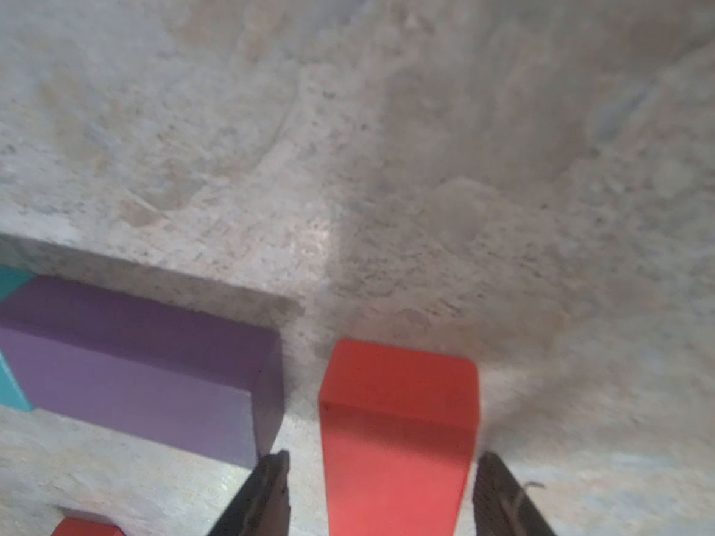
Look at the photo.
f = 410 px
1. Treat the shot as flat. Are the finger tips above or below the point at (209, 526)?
above
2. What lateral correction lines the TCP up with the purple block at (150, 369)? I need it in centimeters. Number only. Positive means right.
-4.7
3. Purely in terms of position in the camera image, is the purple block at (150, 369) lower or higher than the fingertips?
higher
